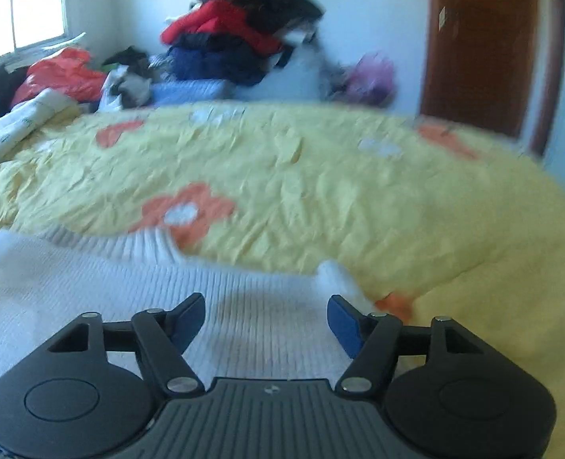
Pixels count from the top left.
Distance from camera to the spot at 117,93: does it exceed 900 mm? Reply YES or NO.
NO

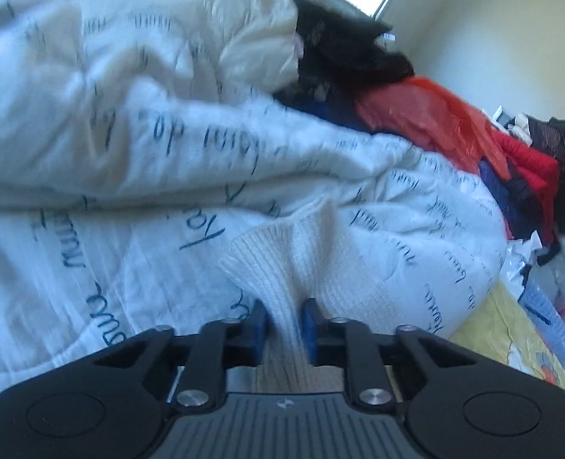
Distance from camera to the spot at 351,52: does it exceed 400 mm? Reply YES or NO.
YES

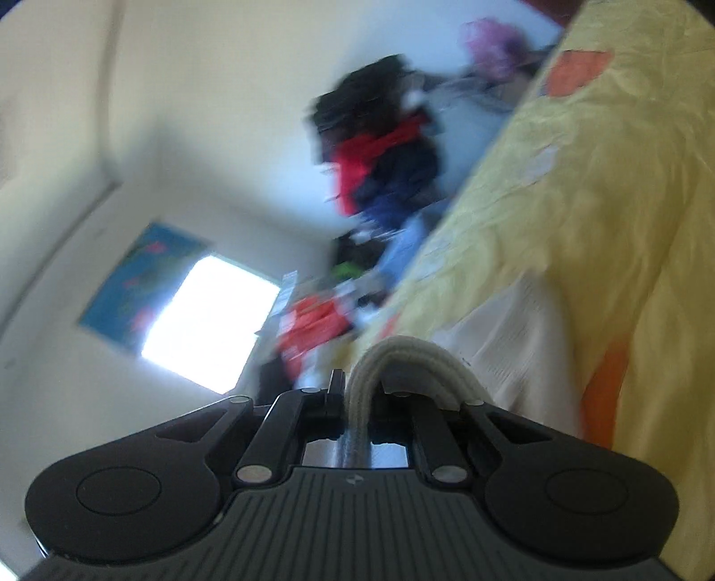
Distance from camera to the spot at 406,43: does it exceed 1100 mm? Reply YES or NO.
YES

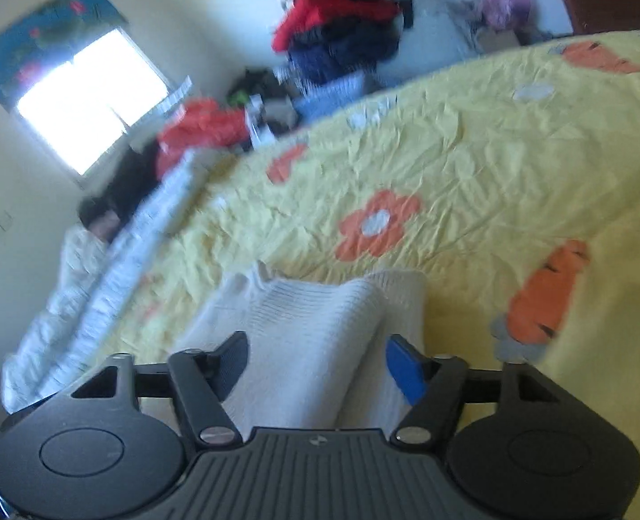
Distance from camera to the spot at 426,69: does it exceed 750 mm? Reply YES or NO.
YES

